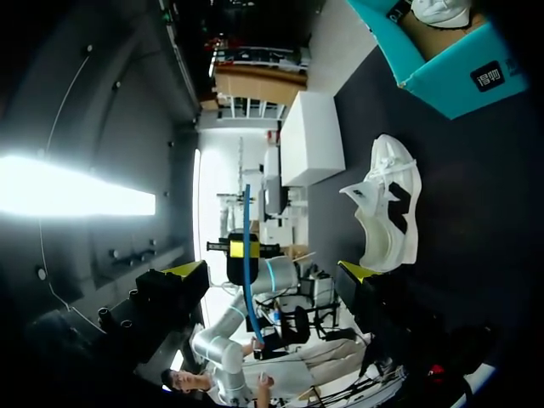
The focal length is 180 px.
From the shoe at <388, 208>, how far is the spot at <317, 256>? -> Looks like 1.9 feet.
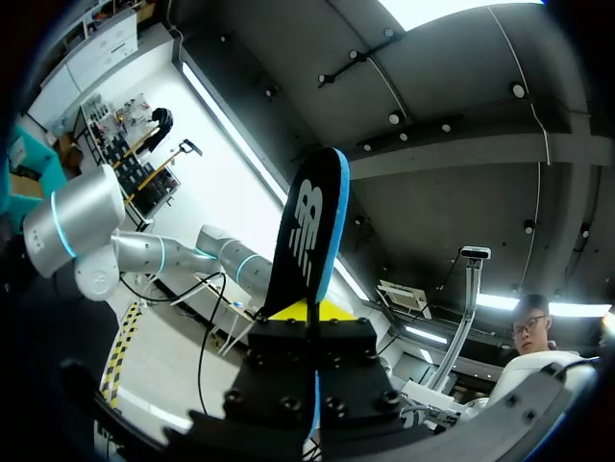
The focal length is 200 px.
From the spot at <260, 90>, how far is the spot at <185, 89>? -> Looks like 4.5 feet.
